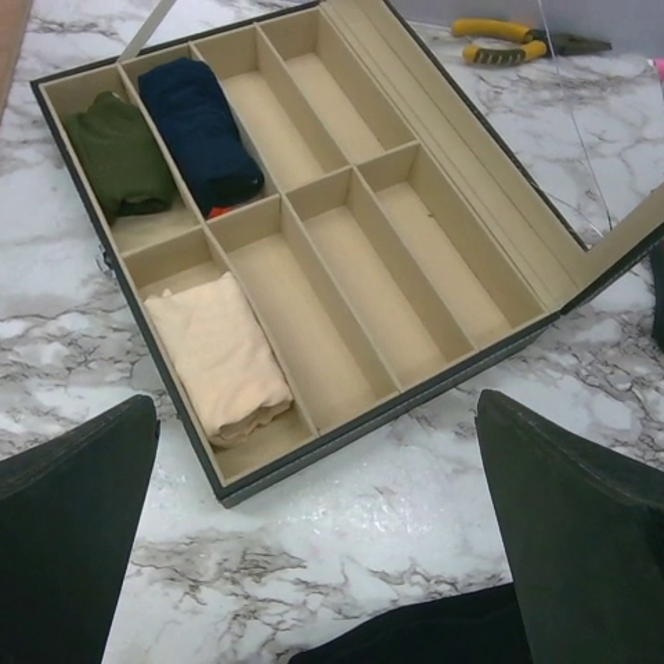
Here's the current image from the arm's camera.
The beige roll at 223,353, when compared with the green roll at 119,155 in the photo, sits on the right.
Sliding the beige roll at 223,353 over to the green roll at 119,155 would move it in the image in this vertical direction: up.
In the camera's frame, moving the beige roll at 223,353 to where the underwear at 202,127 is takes 29 mm to the left, 159 mm up and 63 mm forward.
